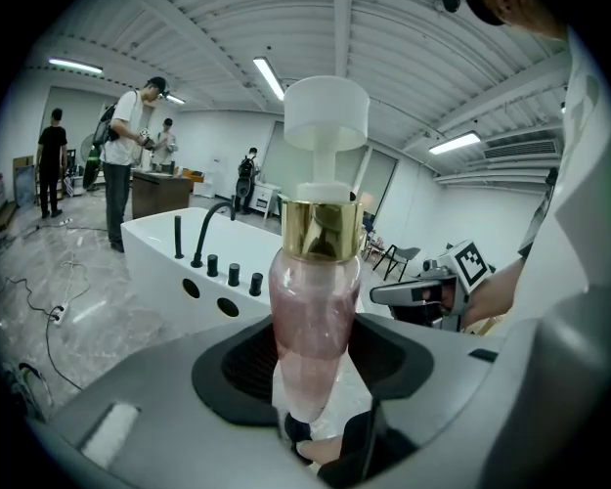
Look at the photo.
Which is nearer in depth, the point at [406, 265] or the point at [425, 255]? point at [406, 265]
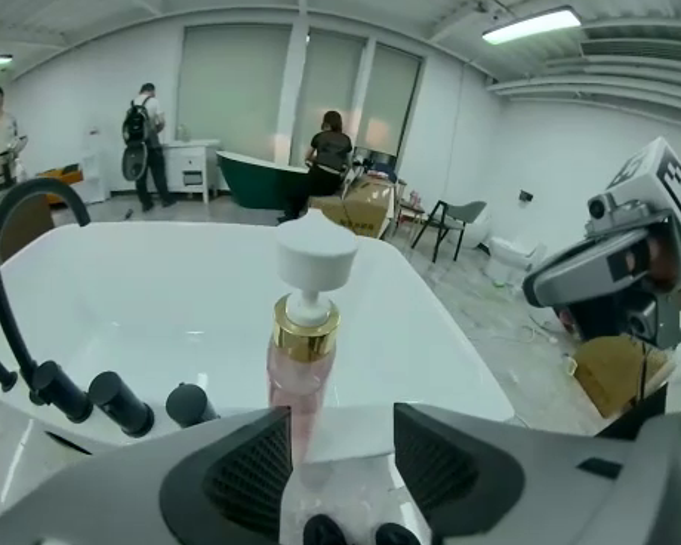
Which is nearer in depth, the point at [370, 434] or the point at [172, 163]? point at [370, 434]
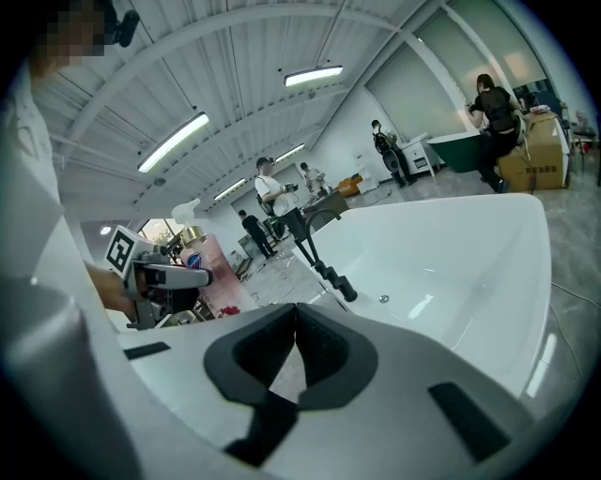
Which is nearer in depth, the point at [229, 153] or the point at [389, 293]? point at [389, 293]
